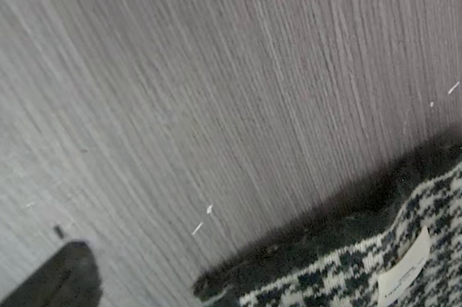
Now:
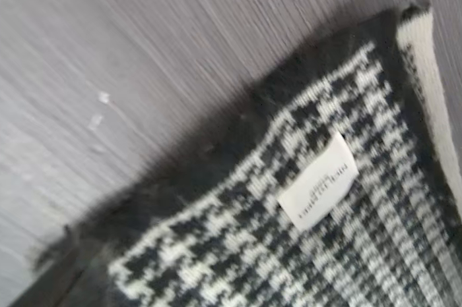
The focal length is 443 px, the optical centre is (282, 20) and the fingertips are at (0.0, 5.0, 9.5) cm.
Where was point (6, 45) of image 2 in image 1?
[155, 166]
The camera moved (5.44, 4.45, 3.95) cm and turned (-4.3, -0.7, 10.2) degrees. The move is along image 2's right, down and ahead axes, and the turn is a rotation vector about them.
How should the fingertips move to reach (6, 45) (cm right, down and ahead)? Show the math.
Same point in image 1: (155, 166)
Lens distortion: small
Corrected for the turn = (155, 166) rotated by (4.3, 0.7, -10.2) degrees = (188, 149)
Disparity in x = 188 - 6 = 182 px
Pixels from centre = 188 - 282 = -94 px
Depth = (focal length * move right - pixels from centre * move ahead) / disparity = (443 * 5.44 - (-94) * 3.95) / 182 = (2409.92 - (-371.3)) / 182 = 2781.22 / 182 = 15.3 cm
Right of the camera = (x - centre x) * depth / focal length = (6 - 282) * 15.3 / 443 = -9.5 cm
Down from the camera = (y - centre y) * depth / focal length = (45 - 20) * 15.3 / 443 = 0.9 cm
From the fingertips = (right, down, depth) - fingertips = (-9.5, 0.9, 15.3) - (0.0, 5.0, 9.5) = (-9.5, -4.1, 5.8) cm
Between the fingers? no
